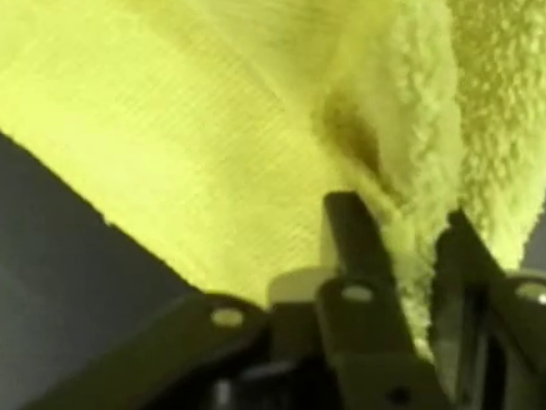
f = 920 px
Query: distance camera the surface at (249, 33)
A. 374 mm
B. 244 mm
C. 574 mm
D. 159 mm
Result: D
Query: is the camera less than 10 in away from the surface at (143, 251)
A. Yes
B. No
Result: A
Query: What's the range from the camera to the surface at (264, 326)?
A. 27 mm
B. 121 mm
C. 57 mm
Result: B
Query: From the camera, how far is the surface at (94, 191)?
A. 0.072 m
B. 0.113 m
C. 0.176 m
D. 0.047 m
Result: C
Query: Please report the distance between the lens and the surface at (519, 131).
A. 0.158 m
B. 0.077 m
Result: A
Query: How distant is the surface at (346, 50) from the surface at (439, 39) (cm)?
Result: 1.6 cm
